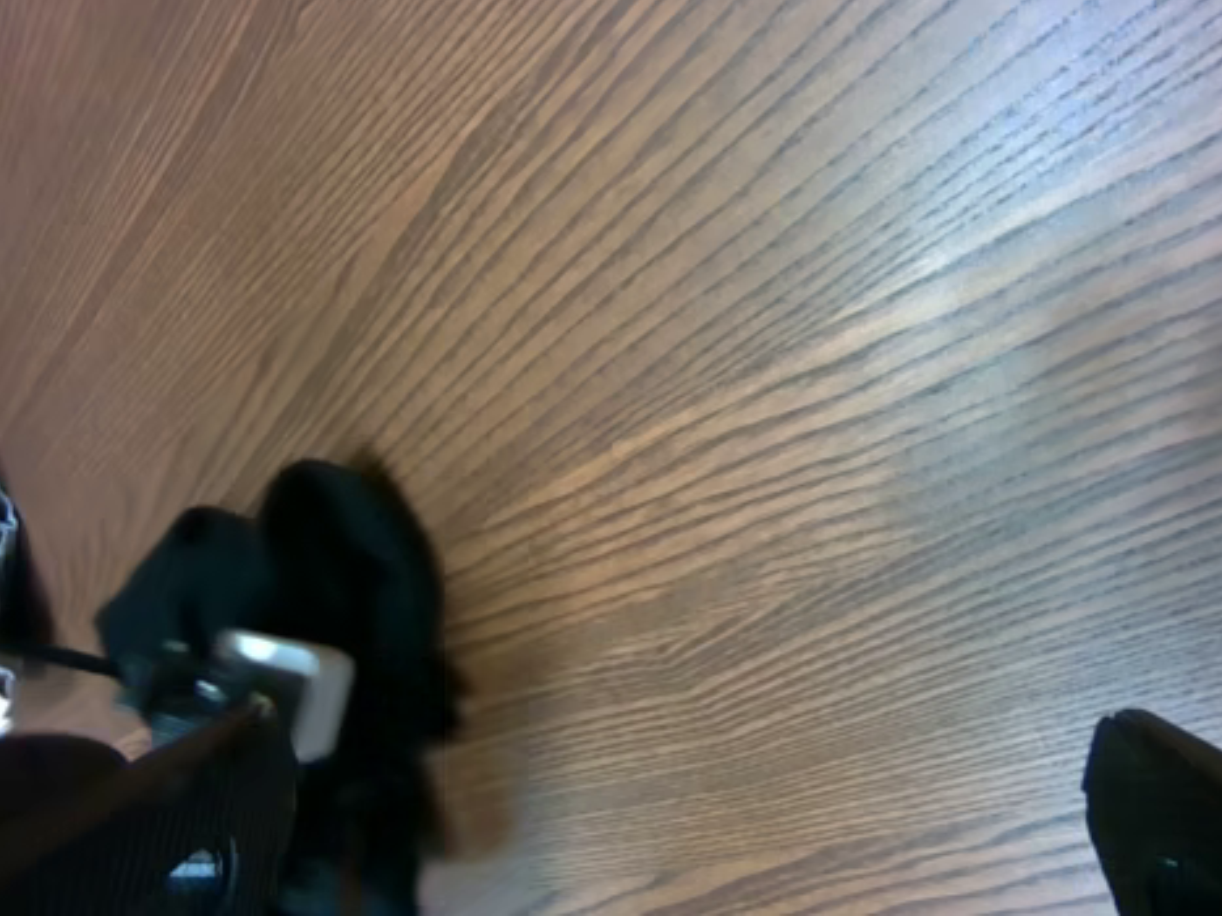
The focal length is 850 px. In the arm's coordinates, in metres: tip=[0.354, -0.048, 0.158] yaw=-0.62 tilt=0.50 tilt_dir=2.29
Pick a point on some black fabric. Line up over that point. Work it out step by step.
Black fabric: pixel (315, 574)
Going straight down, the gripper lands at: (976, 402)
Gap right in the image: about -0.250 m
Gap up in the image: about -0.100 m
Image right, in the arm's axes = (cos(yaw), sin(yaw)) = (cos(-0.62), sin(-0.62)) = (0.814, -0.581)
Image up, in the arm's axes = (-sin(yaw), cos(yaw)) = (0.581, 0.814)
Move = gap right * image right + gap up * image up = -0.250 * (0.814, -0.581) + (-0.100) * (0.581, 0.814) = (-0.262, 0.064) m
Goal = tip + move = (0.354, -0.048) + (-0.262, 0.064) = (0.092, 0.016) m
Length of the move = sqrt((-0.262)^2 + 0.064^2) = 0.270 m
Lined up already (within 0.02 m)? 0.270 >= 0.02, so no
